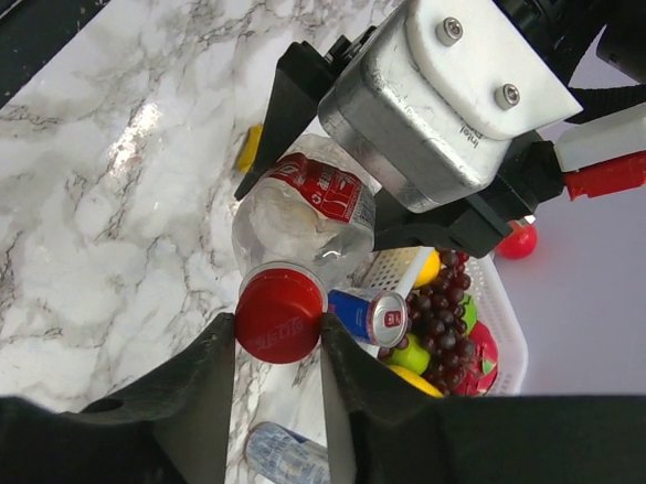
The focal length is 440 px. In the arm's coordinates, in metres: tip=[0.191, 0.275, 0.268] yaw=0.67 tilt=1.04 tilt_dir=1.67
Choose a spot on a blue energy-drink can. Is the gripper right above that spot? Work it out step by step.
Blue energy-drink can: at (372, 313)
Spot straight below the gripper: (277, 324)
Error right in the image ≈ 0.213 m
Error up in the image ≈ -0.035 m (measured in the arm's xy plane; from this camera angle, the point appears above the landing spot)
Image right, in the arm's axes = (cos(yaw), sin(yaw)) = (cos(0.67), sin(0.67)) = (0.784, 0.621)
Image up, in the arm's axes = (-sin(yaw), cos(yaw)) = (-0.621, 0.784)
Move = error right × image right + error up × image up = 0.213 × (0.784, 0.621) + (-0.035) × (-0.621, 0.784) = (0.189, 0.105) m
Target = tip + move = (0.191, 0.275) + (0.189, 0.105) = (0.380, 0.380) m
Length of the move = √(0.189² + 0.105²) = 0.216 m
Lined up (within 0.02 m)? 0.216 ≥ 0.02, so no
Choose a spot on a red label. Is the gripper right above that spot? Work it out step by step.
Red label: at (330, 190)
Spot straight below the gripper: (277, 324)
Error right in the image ≈ 0.048 m
Error up in the image ≈ 0.051 m
Image right, in the arm's axes = (cos(yaw), sin(yaw)) = (cos(0.67), sin(0.67)) = (0.784, 0.621)
Image up, in the arm's axes = (-sin(yaw), cos(yaw)) = (-0.621, 0.784)
Move = error right × image right + error up × image up = 0.048 × (0.784, 0.621) + 0.051 × (-0.621, 0.784) = (0.006, 0.070) m
Target = tip + move = (0.191, 0.275) + (0.006, 0.070) = (0.197, 0.345) m
Length of the move = √(0.006² + 0.070²) = 0.070 m
Lined up (within 0.02 m)? 0.070 ≥ 0.02, so no
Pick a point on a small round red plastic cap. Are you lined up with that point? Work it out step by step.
Small round red plastic cap: at (282, 302)
Spot straight below the gripper: (277, 324)
Error right in the image ≈ -0.003 m
Error up in the image ≈ 0.009 m
Image right, in the arm's axes = (cos(yaw), sin(yaw)) = (cos(0.67), sin(0.67)) = (0.784, 0.621)
Image up, in the arm's axes = (-sin(yaw), cos(yaw)) = (-0.621, 0.784)
Move = error right × image right + error up × image up = -0.003 × (0.784, 0.621) + 0.009 × (-0.621, 0.784) = (-0.008, 0.005) m
Target = tip + move = (0.191, 0.275) + (-0.008, 0.005) = (0.183, 0.280) m
Length of the move = √((-0.008)² + 0.005²) = 0.009 m
Lined up (within 0.02 m)? 0.009 < 0.02, so yes
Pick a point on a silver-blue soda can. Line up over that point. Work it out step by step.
Silver-blue soda can: at (284, 456)
Spot straight below the gripper: (277, 324)
Error right in the image ≈ 0.169 m
Error up in the image ≈ -0.176 m
Image right, in the arm's axes = (cos(yaw), sin(yaw)) = (cos(0.67), sin(0.67)) = (0.784, 0.621)
Image up, in the arm's axes = (-sin(yaw), cos(yaw)) = (-0.621, 0.784)
Move = error right × image right + error up × image up = 0.169 × (0.784, 0.621) + (-0.176) × (-0.621, 0.784) = (0.242, -0.033) m
Target = tip + move = (0.191, 0.275) + (0.242, -0.033) = (0.433, 0.242) m
Length of the move = √(0.242² + (-0.033)²) = 0.244 m
Lined up already (within 0.02 m)? 0.244 ≥ 0.02, so no
